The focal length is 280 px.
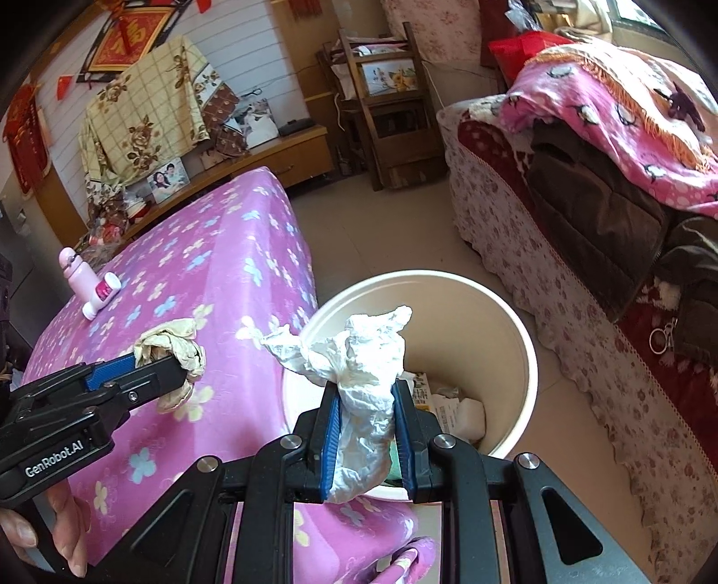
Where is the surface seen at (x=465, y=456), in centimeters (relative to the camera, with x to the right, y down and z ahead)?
(2.9, 3.9, 6.8)

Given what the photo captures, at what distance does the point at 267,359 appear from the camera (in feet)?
0.798

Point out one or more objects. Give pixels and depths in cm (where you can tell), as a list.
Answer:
- small pink-and-white tube [101,292]
- bin [515,332]: 26.0 cm
- pink bottle [74,269]
- crumpled white tissue [363,373]: 10.3 cm
- beige wad [172,346]: 12.5 cm

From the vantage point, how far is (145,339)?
0.122 m

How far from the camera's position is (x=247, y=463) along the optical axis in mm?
71

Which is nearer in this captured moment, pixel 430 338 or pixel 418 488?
pixel 418 488

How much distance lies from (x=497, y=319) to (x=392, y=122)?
4.503 feet

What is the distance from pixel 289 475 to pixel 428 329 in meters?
0.346

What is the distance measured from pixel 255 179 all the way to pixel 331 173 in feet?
3.724

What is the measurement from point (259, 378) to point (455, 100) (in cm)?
154.4

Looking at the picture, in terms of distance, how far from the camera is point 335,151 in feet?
4.917

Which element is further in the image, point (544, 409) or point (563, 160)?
point (544, 409)

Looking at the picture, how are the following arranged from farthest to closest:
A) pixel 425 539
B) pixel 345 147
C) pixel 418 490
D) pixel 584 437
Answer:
pixel 345 147, pixel 584 437, pixel 425 539, pixel 418 490

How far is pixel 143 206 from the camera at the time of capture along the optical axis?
46.47 inches

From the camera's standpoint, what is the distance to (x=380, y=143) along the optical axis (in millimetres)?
1109

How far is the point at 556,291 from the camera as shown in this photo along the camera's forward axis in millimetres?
451

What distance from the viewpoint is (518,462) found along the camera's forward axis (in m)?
0.062

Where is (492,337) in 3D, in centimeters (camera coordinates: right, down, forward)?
(15.7, 2.2, 30.9)
